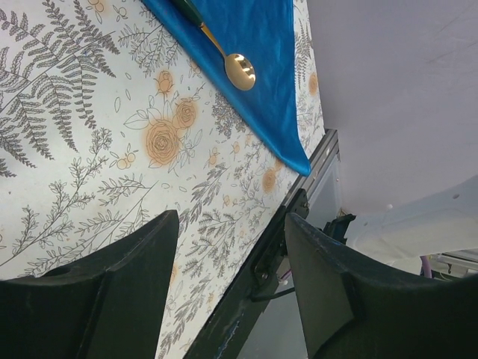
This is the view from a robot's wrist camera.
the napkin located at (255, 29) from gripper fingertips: 307 mm.
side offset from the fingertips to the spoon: 8 mm right.
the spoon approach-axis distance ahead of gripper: 230 mm.
